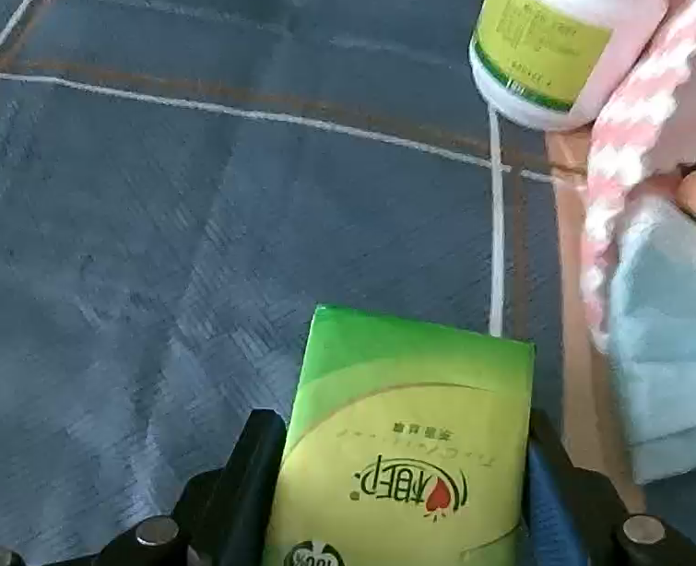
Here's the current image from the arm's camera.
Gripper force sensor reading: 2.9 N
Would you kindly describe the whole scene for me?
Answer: A black two-jawed gripper is at a green and yellow packet with a red and black logo, above a dark blue cloth with white and brown lines. A white bottle with a yellow-green label is at the top right. Beside it are a pink and white patterned fabric edge and a pale blue cloth.
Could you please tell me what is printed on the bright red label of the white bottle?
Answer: The bottle's label is yellow-green, not red.
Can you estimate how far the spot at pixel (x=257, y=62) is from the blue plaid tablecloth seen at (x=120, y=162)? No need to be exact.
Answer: about 6 cm
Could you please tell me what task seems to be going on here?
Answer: Gripping or moving a packet
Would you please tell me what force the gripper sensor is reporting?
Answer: 2.9 N
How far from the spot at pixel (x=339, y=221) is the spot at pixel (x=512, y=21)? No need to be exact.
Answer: about 8 cm
